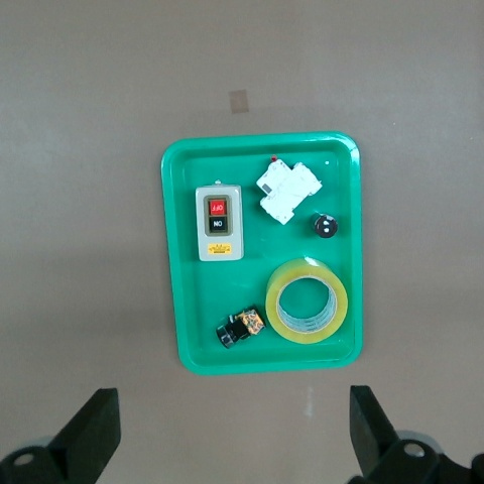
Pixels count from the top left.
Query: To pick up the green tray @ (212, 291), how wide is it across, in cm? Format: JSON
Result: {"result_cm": 26.8}
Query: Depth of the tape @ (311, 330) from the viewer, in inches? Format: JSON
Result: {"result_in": 21.4}
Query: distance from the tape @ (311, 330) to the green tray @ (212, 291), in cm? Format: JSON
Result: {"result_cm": 15.3}
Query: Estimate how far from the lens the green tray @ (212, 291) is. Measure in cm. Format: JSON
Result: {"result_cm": 57.4}
